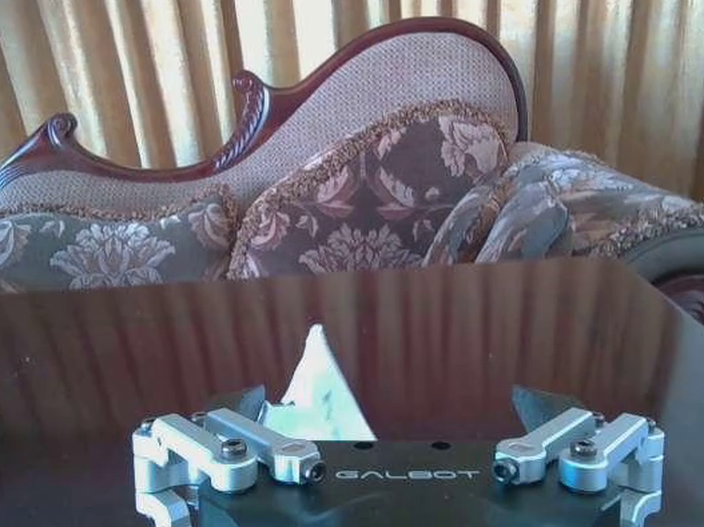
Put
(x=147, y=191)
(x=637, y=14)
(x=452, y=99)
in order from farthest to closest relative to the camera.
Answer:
(x=637, y=14) > (x=147, y=191) > (x=452, y=99)

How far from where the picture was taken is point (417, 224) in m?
1.315

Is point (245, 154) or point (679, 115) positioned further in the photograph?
point (679, 115)

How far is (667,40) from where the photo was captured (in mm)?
1989

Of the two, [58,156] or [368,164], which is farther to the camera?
[58,156]

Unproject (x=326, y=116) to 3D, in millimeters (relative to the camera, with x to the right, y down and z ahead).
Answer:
(-71, -418, 1499)

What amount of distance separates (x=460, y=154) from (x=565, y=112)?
1047 millimetres

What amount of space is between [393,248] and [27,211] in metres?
0.979

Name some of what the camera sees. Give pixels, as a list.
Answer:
- pale scrap (319, 382)

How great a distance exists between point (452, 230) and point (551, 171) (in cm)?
29.1

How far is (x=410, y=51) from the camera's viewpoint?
146.0 centimetres

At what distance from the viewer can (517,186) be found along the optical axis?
4.013ft

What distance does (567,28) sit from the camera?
77.57 inches

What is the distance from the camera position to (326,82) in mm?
1517

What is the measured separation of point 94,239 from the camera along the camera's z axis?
139.1 centimetres

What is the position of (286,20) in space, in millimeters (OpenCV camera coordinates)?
(-239, -894, 1941)

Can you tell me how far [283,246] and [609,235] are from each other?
2.566 ft

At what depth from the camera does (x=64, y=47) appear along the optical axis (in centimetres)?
198.2
